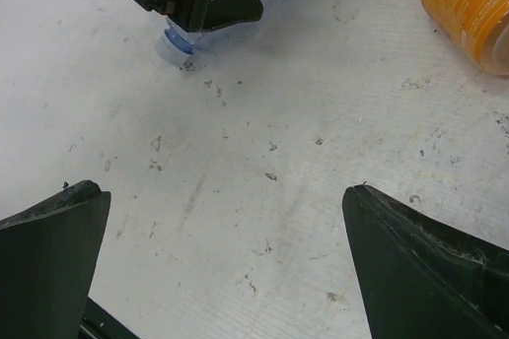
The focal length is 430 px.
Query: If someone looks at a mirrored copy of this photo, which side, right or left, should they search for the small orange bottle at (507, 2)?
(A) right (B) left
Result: B
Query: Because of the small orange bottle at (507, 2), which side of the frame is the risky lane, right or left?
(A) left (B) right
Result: B
